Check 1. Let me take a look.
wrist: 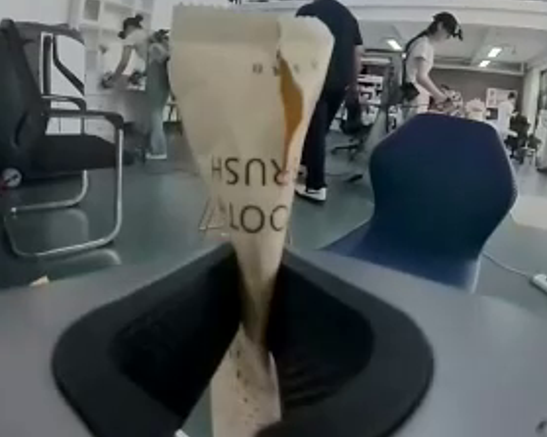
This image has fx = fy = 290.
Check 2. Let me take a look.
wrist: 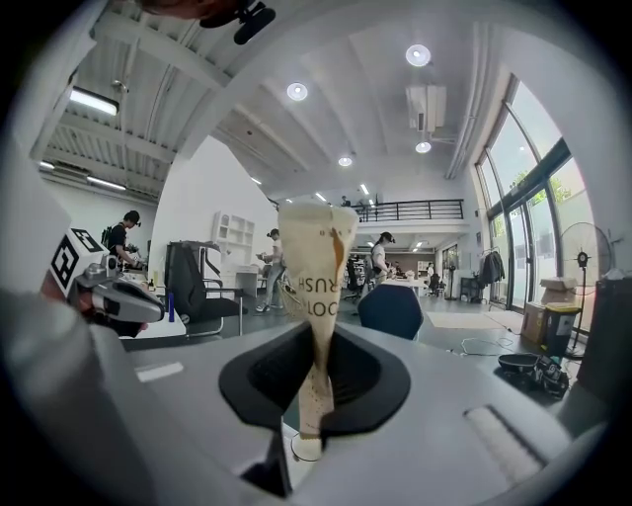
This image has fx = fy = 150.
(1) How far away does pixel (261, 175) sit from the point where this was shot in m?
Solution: 7.74 meters.
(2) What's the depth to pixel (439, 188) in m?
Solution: 4.69 meters.
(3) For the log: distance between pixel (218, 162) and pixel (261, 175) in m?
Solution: 5.46 meters.
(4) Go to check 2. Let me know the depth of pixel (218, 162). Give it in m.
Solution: 2.83 meters.
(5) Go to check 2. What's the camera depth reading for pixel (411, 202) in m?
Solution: 5.14 meters.
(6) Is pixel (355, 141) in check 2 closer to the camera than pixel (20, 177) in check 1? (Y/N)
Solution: N.
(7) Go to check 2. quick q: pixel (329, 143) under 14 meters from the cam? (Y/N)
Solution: Y.
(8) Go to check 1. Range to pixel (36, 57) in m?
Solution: 1.32 meters.
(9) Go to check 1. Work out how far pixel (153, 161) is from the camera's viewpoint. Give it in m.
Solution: 2.71 meters.
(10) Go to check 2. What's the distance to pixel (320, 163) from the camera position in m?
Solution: 6.89 meters.
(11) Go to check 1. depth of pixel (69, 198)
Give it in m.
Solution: 1.64 meters.
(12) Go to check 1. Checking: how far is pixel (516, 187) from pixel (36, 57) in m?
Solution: 2.42 meters.
